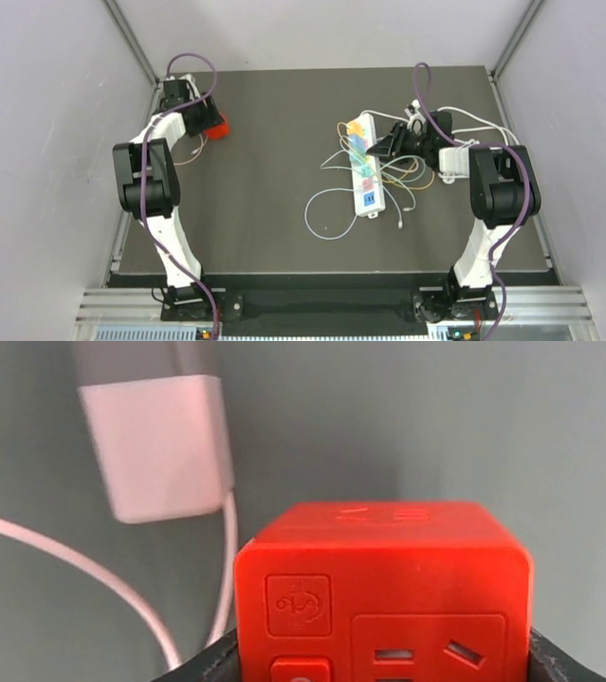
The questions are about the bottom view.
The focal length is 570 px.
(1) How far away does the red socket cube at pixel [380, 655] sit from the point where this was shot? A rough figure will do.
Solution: 11 centimetres
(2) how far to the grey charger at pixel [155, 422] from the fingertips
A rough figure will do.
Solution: 8 centimetres
